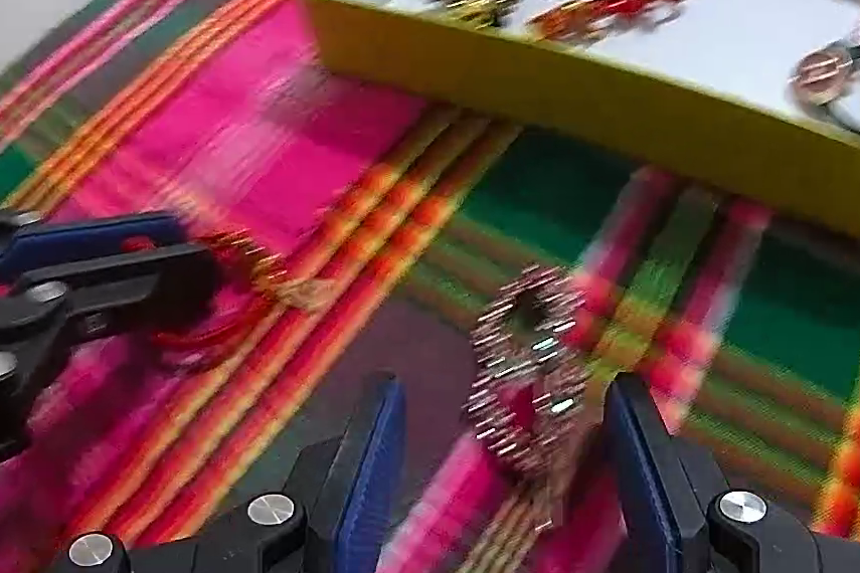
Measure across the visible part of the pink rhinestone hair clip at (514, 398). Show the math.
Real size ≈ 2.5 cm
Opposite edges: (467, 401), (583, 395)
Size in the image = √((583 - 467)² + (401 - 395)²) = 116 px
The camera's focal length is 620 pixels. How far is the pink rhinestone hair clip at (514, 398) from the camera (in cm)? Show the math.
Depth = focal length · real size / size in the image = 620 · 2.5 / 116 = 13.4 cm
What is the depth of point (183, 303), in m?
0.14
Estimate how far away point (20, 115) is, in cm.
21.5
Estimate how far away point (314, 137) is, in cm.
18.7
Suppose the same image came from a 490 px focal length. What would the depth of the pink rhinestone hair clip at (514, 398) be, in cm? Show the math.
Depth = focal length · real size / size in the image = 490 · 2.5 / 116 = 10.6 cm
